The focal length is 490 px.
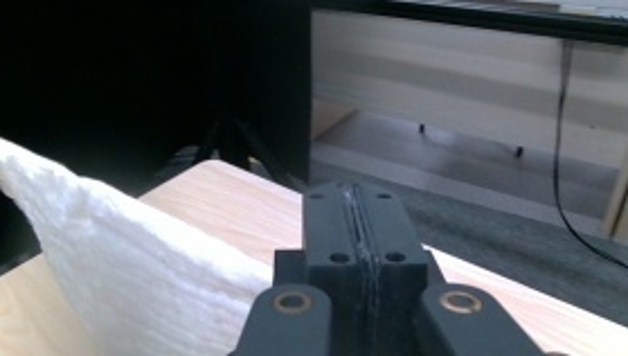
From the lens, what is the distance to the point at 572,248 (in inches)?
57.15

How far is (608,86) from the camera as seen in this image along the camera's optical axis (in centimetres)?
128.7

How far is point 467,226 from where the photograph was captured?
1.576m

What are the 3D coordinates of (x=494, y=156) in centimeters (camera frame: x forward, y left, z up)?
(190.7, -69.4, 8.2)

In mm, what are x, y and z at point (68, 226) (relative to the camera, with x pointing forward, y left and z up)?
(188, 96, -19)

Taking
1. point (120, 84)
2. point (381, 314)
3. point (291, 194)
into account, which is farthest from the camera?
point (120, 84)

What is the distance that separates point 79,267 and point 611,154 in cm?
149.6

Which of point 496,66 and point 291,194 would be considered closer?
point 291,194

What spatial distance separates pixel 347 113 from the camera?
91.49 inches

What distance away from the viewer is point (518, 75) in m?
1.410

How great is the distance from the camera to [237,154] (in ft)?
5.601

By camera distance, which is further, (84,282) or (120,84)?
(120,84)

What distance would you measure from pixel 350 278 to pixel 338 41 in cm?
170.4

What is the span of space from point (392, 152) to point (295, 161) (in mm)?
549

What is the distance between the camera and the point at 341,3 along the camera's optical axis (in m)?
1.255

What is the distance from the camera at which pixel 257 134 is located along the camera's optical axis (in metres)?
1.631

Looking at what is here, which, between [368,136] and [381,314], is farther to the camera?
[368,136]

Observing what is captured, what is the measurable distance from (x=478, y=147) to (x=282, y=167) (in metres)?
0.834

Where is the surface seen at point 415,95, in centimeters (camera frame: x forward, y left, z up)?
(164.0, -33.5, 27.2)

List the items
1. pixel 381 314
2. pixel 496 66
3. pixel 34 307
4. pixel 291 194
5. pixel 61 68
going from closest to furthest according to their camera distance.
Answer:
pixel 381 314 → pixel 34 307 → pixel 291 194 → pixel 61 68 → pixel 496 66

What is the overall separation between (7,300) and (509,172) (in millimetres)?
1669

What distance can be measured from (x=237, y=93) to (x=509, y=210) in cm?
97.3

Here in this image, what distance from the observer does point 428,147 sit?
79.04 inches
